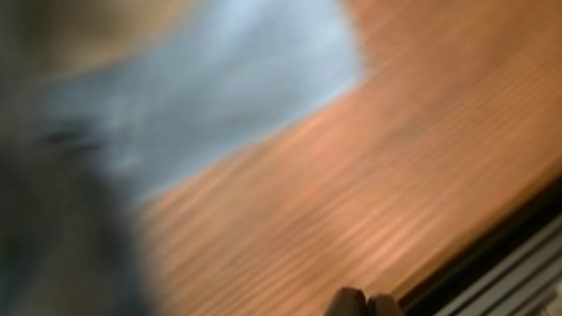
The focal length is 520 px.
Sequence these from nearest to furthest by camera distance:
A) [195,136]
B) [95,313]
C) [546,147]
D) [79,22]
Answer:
[79,22], [195,136], [95,313], [546,147]

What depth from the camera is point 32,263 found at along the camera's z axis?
181mm

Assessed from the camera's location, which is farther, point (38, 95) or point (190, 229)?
point (190, 229)

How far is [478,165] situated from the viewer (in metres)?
0.22

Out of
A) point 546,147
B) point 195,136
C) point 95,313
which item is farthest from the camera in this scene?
point 546,147

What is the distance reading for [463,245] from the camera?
249 mm

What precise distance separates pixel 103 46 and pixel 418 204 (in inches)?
5.54

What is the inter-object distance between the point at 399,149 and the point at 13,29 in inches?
5.19

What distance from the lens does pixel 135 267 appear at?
189mm

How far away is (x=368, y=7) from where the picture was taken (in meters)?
0.16

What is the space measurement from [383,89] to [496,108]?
58mm

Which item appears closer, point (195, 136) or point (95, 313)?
point (195, 136)

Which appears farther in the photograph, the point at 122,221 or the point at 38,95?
the point at 122,221

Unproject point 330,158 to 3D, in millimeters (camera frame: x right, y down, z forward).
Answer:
(19, 0, 191)

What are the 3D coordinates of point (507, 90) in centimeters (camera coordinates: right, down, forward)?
(9.4, -2.8, 20.2)

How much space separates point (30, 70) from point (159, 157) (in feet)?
0.14

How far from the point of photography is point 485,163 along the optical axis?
0.22 metres

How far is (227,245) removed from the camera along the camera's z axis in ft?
0.65

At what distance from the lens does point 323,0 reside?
0.16 metres

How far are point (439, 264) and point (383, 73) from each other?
0.392 feet

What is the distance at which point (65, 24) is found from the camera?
0.14 m

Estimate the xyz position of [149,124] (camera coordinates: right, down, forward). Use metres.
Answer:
(-0.038, -0.010, 0.161)

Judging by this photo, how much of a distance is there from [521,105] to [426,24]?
7.0 centimetres
